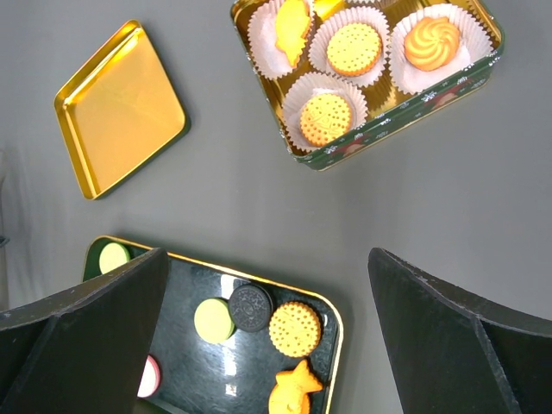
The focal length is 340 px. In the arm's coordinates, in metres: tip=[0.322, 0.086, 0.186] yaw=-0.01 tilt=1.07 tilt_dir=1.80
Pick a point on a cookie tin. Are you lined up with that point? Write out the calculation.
Cookie tin: at (405, 108)
Spot straight below the gripper: (345, 257)
Gap right in the picture ≈ 0.058 m
Gap up in the picture ≈ 0.112 m
Picture right, in the arm's axes = (cos(yaw), sin(yaw)) = (cos(-0.01), sin(-0.01)) = (1.000, -0.010)
Picture up, in the arm's axes = (-sin(yaw), cos(yaw)) = (0.010, 1.000)
Move = gap right · picture right + gap up · picture up = 0.058 · (1.000, -0.010) + 0.112 · (0.010, 1.000) = (0.059, 0.111) m
Target = tip + move = (0.322, 0.086) + (0.059, 0.111) = (0.381, 0.197) m
Length of the move = √(0.059² + 0.111²) = 0.126 m
Lined up (within 0.02 m)? 0.126 ≥ 0.02, so no
